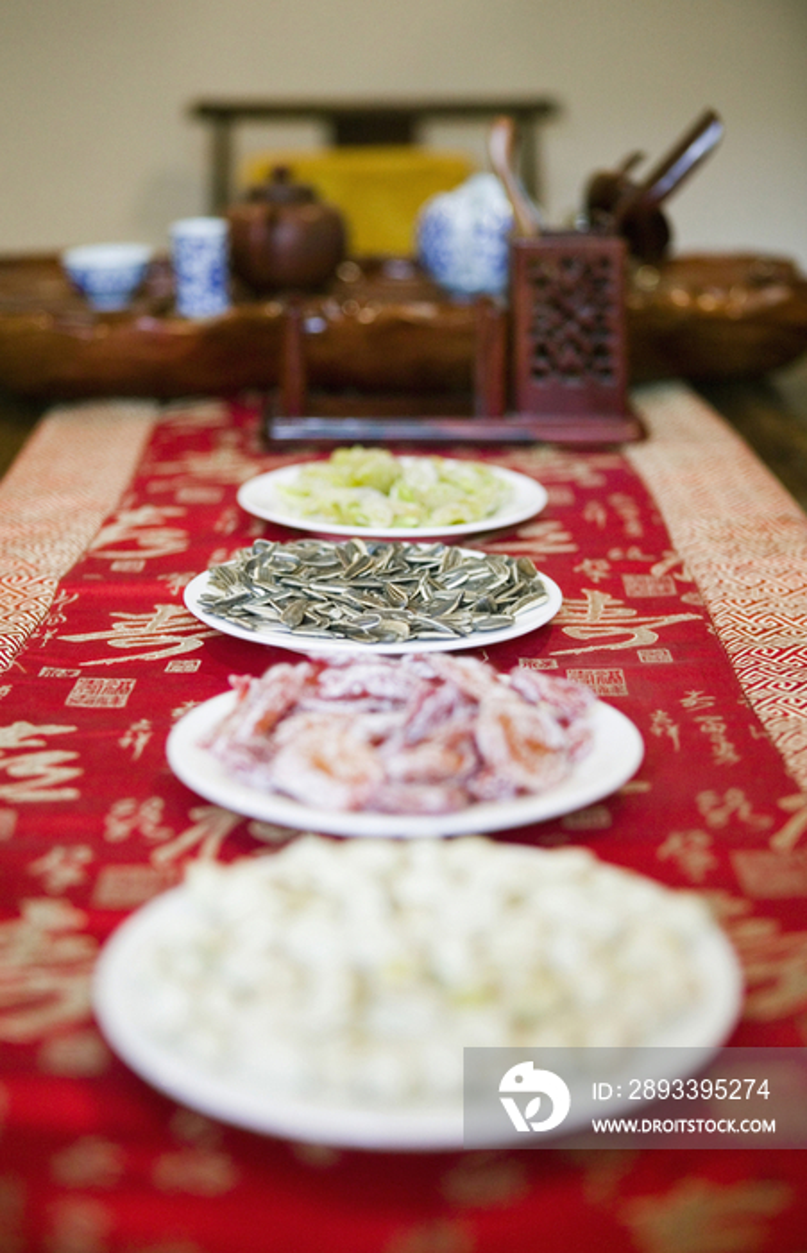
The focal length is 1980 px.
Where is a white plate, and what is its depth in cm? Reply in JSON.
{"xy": [362, 1119], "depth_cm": 67.4}
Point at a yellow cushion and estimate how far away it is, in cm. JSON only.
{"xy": [371, 187], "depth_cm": 305.7}
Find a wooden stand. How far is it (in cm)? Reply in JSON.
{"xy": [510, 366], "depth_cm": 155.9}
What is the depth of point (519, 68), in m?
3.291
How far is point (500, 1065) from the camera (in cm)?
68.6
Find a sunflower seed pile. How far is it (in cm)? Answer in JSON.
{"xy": [371, 589], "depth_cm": 102.2}
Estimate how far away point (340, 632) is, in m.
0.976
